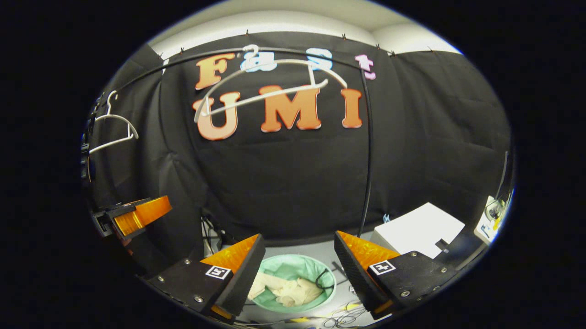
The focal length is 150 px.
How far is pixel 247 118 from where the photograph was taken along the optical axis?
811 millimetres

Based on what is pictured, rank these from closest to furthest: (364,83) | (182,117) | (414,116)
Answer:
(364,83)
(182,117)
(414,116)

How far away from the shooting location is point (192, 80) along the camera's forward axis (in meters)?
0.628

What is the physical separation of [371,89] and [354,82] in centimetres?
17.0

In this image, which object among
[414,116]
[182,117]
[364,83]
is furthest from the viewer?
[414,116]

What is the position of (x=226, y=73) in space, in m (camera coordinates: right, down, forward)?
(-0.435, -0.690, 0.686)

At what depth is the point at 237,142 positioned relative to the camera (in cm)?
84.5

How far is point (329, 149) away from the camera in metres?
0.896

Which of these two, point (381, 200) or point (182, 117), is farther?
point (381, 200)

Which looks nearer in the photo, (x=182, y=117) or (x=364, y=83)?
(x=364, y=83)

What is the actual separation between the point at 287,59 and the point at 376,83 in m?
0.731

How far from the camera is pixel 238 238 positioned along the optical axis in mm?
1030

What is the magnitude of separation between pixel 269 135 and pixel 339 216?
0.820 metres

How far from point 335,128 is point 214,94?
31.94 inches

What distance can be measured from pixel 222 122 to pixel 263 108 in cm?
26.7

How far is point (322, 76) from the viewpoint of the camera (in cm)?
80.5

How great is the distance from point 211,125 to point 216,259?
906 mm

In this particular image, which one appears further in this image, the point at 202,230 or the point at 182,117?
the point at 202,230

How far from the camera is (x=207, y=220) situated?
3.002 ft

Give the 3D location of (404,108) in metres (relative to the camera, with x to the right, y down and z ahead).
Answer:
(1.030, -0.634, 0.968)

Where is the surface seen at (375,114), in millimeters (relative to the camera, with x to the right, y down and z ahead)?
(627, -466, 931)

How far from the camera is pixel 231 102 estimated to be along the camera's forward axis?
757 mm

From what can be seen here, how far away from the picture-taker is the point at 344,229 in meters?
1.045
